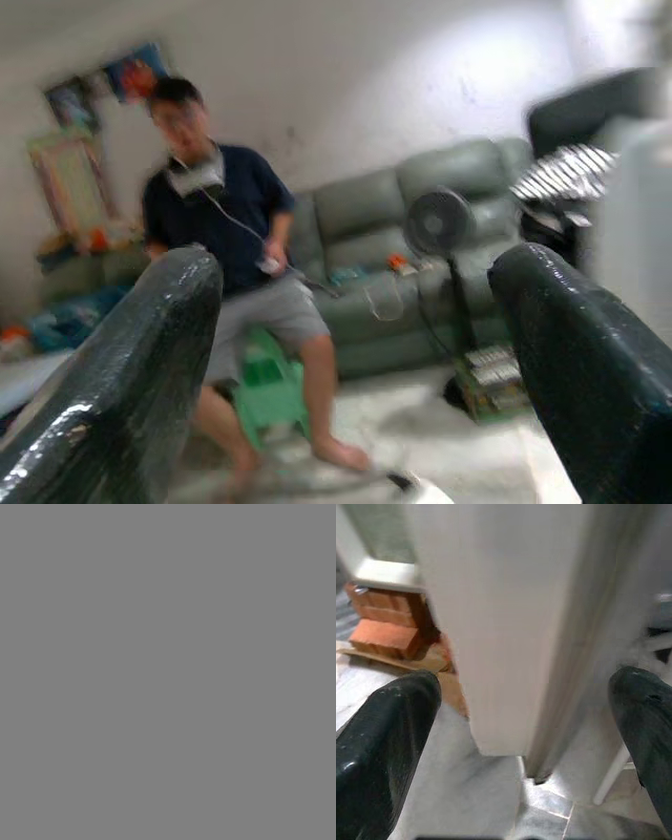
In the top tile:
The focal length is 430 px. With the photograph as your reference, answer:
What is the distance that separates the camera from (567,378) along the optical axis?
0.071 metres

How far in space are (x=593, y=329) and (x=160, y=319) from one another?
70 millimetres

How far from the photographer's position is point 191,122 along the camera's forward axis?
104.9 centimetres

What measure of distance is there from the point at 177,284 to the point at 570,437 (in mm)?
74

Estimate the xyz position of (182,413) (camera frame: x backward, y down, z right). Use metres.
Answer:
(-0.076, 0.030, -0.027)

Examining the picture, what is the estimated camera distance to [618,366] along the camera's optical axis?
63 mm

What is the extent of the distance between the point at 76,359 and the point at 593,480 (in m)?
0.083

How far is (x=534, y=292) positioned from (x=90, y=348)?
0.078m

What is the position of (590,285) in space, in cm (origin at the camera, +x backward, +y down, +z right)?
(-7.7, 0.7, 4.7)

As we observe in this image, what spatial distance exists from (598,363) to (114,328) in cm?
7.6

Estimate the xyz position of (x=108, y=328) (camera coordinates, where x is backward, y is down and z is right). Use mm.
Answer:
(-67, 13, -36)

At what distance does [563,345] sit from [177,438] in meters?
0.069

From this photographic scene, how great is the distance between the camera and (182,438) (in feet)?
0.255

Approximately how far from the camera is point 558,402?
75 mm

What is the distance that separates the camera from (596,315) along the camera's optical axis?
70 mm

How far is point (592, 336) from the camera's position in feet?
0.222

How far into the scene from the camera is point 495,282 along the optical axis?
0.330 ft

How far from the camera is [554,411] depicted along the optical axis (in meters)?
0.077
